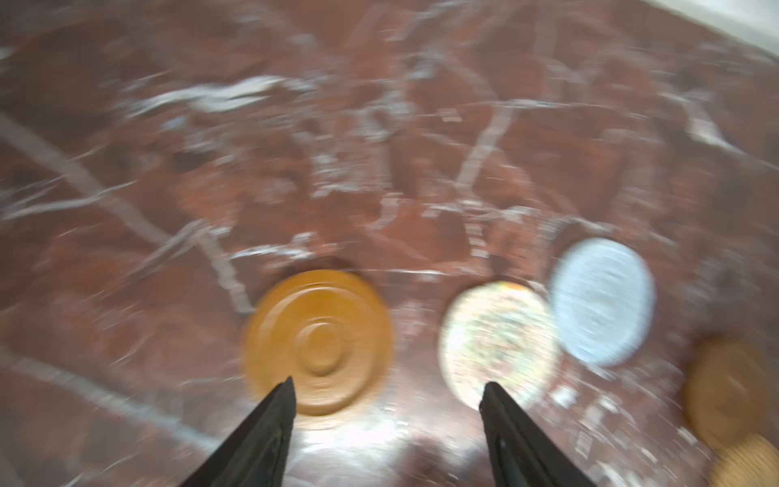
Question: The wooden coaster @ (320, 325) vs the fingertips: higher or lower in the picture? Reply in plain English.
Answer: The wooden coaster @ (320, 325) is higher in the picture.

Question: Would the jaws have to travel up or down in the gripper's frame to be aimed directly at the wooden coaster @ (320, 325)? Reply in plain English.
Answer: Move the gripper down.

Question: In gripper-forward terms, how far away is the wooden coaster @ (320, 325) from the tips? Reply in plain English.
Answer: 9.5 cm along the approach axis.

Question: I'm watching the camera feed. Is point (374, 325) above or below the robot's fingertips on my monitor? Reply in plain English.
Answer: Point (374, 325) appears above the robot's fingertips in the shot.

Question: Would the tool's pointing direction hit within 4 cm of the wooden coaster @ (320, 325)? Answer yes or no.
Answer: No.

